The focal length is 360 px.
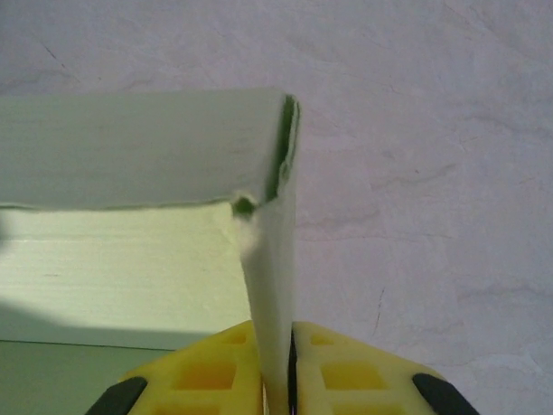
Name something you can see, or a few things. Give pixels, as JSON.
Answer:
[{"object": "pale green paper box", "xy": [123, 259]}]

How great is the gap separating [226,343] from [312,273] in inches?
8.74

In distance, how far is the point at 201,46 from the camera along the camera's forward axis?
0.276m

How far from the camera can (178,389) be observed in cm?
6.5

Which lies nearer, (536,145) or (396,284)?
(396,284)

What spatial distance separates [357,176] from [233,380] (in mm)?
265

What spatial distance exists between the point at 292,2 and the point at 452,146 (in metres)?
0.198

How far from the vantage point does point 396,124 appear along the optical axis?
12.73 inches

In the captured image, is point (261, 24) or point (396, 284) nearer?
point (261, 24)

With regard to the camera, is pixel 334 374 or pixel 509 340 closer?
pixel 334 374

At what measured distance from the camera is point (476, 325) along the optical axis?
34.1 centimetres

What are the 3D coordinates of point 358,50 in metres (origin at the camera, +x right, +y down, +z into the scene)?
(0.073, -0.140, 0.315)

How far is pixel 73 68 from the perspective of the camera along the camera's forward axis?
249mm

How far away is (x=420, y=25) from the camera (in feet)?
1.099

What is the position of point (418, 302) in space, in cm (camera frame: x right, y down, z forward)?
(12.9, 8.6, 32.3)

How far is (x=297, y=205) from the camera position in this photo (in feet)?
0.963

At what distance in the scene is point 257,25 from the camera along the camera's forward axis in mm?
289

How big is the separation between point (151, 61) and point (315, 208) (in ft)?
0.564
